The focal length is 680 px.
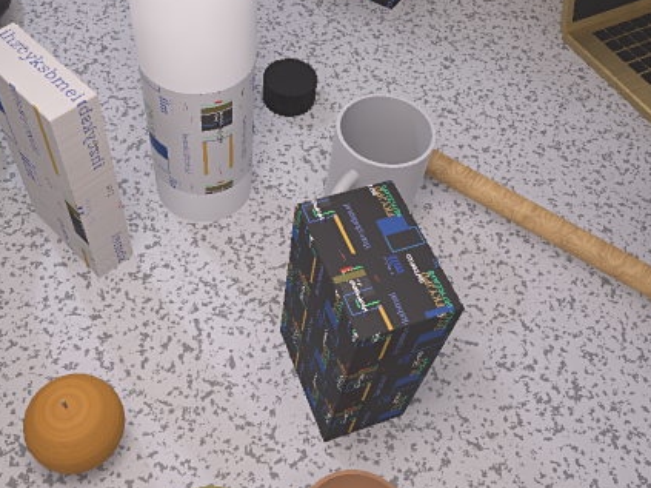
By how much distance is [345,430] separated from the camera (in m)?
0.501

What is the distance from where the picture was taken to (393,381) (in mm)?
446

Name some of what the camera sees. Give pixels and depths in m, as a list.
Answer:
- hammer (611, 262): 0.604 m
- box (56, 145): 0.428 m
- cap (290, 86): 0.673 m

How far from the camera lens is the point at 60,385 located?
44.8 centimetres

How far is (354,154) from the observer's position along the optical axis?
1.729 ft

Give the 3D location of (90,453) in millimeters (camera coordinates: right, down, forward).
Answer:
(-155, 137, 439)

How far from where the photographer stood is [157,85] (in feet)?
1.577

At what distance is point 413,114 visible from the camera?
57.0 cm

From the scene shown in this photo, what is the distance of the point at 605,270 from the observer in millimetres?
609

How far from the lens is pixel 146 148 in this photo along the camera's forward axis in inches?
25.46
